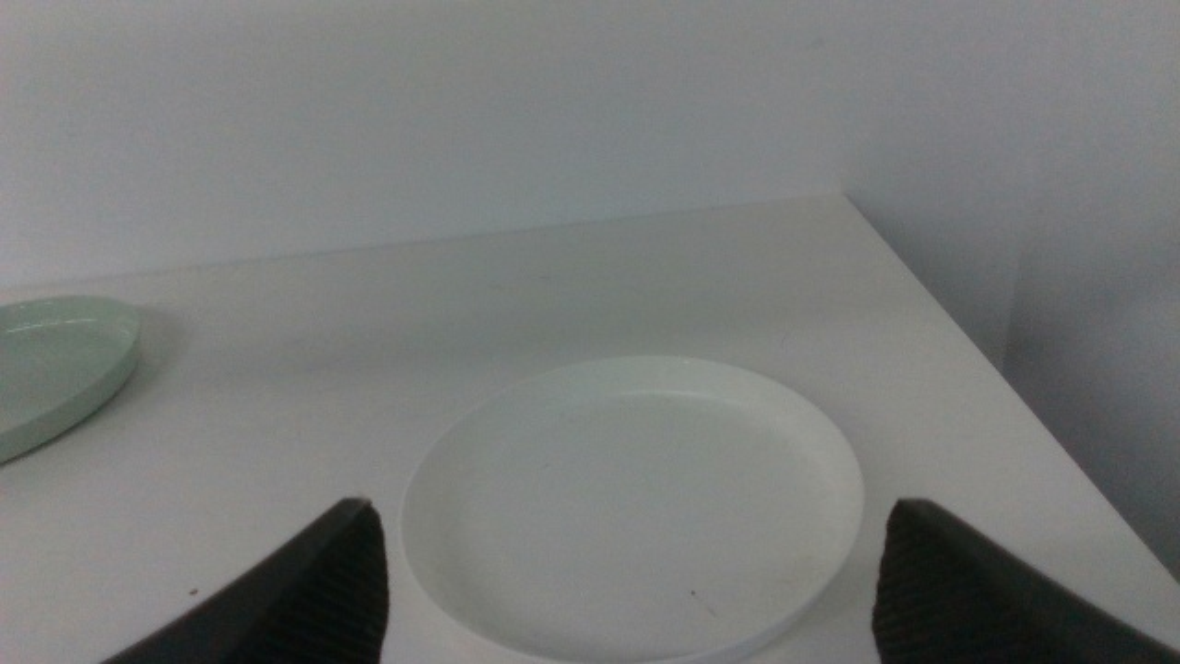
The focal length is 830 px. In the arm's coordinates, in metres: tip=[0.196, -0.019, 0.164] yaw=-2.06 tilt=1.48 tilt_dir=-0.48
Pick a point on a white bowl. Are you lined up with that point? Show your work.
White bowl: pixel (633, 502)
Going straight down, the gripper lands: below the picture
Gap right in the picture ≈ -0.006 m
Gap up in the picture ≈ 0.198 m
Picture right, in the arm's axes = (cos(yaw), sin(yaw)) = (cos(-2.06), sin(-2.06)) = (-0.470, -0.883)
Picture up, in the arm's axes = (-sin(yaw), cos(yaw)) = (0.883, -0.470)
Move = gap right × picture right + gap up × picture up = -0.006 × (-0.470, -0.883) + 0.198 × (0.883, -0.470) = (0.178, -0.088) m
Goal = tip + move = (0.196, -0.019) + (0.178, -0.088) = (0.374, -0.107) m
Distance to move = √(0.178² + (-0.088)²) = 0.199 m
Lined up (within 0.02 m)? 0.199 ≥ 0.02, so no
